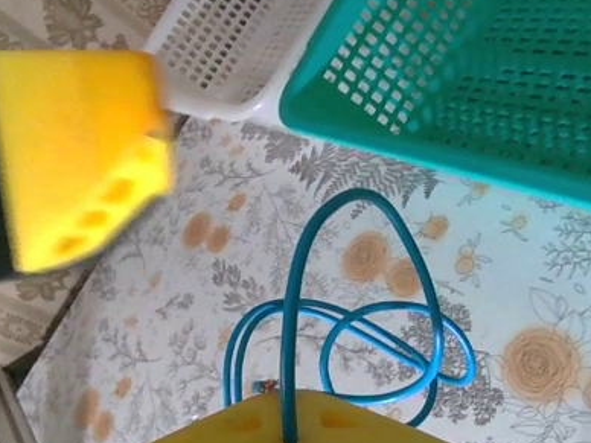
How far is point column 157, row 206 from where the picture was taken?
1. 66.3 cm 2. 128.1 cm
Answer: 1
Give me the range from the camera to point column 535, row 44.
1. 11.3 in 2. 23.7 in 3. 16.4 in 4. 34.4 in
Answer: 3
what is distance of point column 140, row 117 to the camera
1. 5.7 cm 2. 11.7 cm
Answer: 2
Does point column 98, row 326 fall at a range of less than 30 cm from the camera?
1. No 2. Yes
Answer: 1
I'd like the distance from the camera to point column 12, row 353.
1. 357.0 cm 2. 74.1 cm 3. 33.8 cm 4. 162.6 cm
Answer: 2
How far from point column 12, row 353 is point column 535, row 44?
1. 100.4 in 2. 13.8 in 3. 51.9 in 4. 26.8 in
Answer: 4
